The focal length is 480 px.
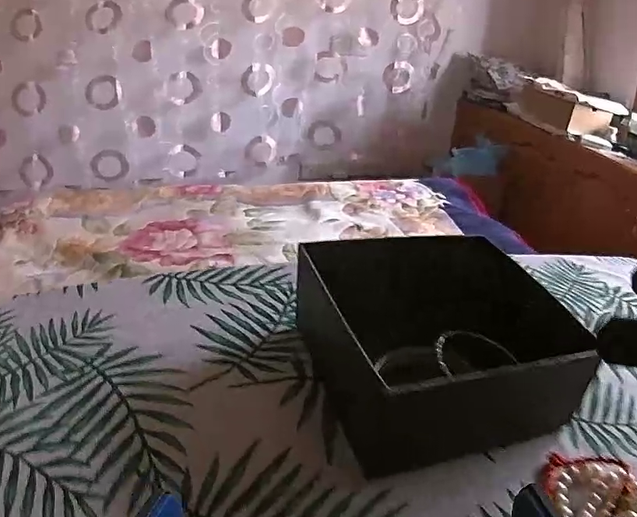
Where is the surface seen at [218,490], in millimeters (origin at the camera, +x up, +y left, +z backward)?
(-98, 45, -186)

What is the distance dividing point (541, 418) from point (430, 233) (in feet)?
3.361

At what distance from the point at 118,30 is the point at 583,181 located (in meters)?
1.835

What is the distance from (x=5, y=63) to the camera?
1538 mm

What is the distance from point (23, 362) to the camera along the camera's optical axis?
0.253 metres

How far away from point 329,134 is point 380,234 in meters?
1.071

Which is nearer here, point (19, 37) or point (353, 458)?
point (353, 458)

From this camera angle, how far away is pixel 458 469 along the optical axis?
0.203 metres

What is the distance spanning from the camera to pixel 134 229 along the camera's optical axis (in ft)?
3.664

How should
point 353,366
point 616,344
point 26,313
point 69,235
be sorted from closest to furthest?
point 616,344
point 353,366
point 26,313
point 69,235

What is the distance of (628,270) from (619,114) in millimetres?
1589

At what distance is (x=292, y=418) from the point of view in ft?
0.748

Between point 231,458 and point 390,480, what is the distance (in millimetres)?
74

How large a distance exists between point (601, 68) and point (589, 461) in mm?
2179

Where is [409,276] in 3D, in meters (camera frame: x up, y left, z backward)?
(-0.010, -0.056, -0.294)

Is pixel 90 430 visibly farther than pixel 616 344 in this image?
Yes

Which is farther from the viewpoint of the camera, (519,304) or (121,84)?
(121,84)

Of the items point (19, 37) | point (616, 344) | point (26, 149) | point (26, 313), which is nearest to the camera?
point (616, 344)

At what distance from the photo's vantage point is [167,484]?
7.34 inches

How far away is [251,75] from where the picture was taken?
191.0cm

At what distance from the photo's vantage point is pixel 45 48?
5.173 feet

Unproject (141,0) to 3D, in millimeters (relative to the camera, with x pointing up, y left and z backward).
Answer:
(1065, 699, -1626)

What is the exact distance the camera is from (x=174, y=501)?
10.0 centimetres
